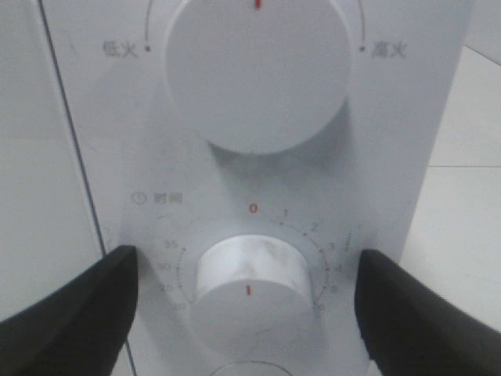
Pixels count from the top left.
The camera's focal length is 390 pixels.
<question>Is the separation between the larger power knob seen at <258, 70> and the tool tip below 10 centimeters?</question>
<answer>yes</answer>
